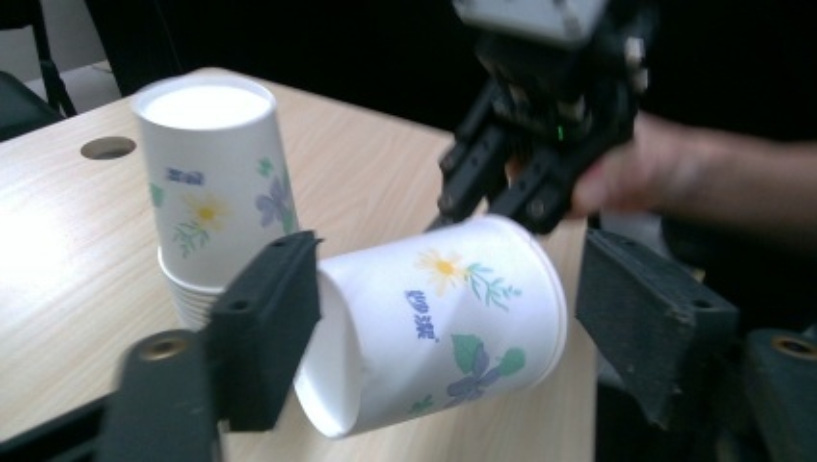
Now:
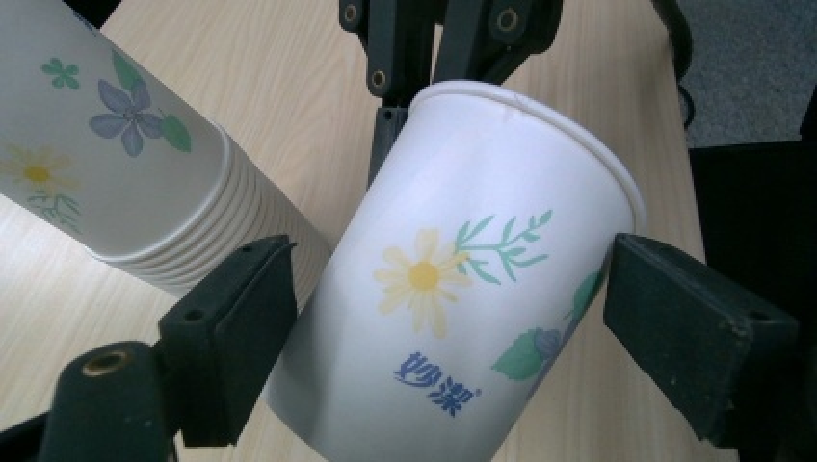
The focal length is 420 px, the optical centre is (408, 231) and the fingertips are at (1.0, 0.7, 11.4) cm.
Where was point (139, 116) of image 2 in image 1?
[279, 204]
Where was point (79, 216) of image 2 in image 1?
[200, 248]
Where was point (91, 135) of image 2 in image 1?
[252, 205]
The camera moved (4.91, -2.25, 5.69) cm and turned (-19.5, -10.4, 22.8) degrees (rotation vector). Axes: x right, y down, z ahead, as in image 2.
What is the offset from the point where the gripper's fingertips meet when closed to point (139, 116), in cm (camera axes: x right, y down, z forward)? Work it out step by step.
Same point in image 1: (279, 204)
Lens distortion: small
With the camera's turn undone = (279, 204) rotated by (19.5, 10.4, -22.8) degrees = (323, 100)
Shift in x = 323 - 139 = 184 px
Pixels from centre = 323 - 408 = -85 px
Depth = (focal length * move right - pixels from centre * move ahead) / shift = (420 * 4.91 - (-85) * 5.69) / 184 = (2062.2 - (-483.65)) / 184 = 2545.85 / 184 = 13.8 cm
Right of the camera ~ -9.0 cm
Down from the camera ~ -3.8 cm
From the fingertips = (right, down, depth) - fingertips = (-9.0, -3.8, 13.8) - (1.0, 0.7, 11.4) = (-10.0, -4.5, 2.4) cm
Between the fingers? no
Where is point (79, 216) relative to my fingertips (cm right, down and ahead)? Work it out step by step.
Same point in image 1: (200, 248)
Lens distortion: small
With the camera's turn undone = (200, 248) rotated by (19.5, 10.4, -22.8) degrees = (278, 171)
Shift in x = 278 - 79 = 199 px
Pixels from centre = 278 - 408 = -130 px
Depth = (focal length * move right - pixels from centre * move ahead) / shift = (420 * 4.91 - (-130) * 5.69) / 199 = (2062.2 - (-739.7)) / 199 = 2801.9 / 199 = 14.1 cm
Right of the camera ~ -11.2 cm
Down from the camera ~ -0.5 cm
From the fingertips = (right, down, depth) - fingertips = (-11.2, -0.5, 14.1) - (1.0, 0.7, 11.4) = (-12.2, -1.2, 2.7) cm
Between the fingers? no
